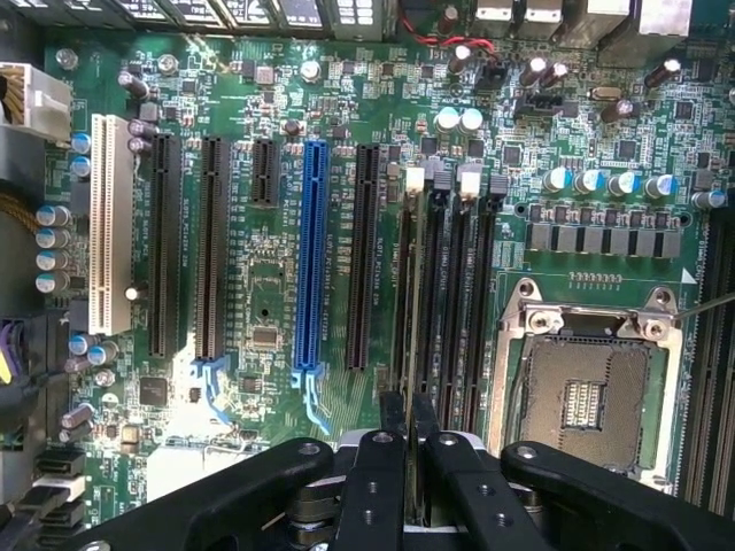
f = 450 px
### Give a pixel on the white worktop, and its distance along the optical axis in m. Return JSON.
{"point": null, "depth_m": null}

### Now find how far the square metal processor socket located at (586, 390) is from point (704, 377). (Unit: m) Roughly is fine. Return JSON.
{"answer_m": 0.05}

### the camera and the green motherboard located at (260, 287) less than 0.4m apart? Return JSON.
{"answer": true}

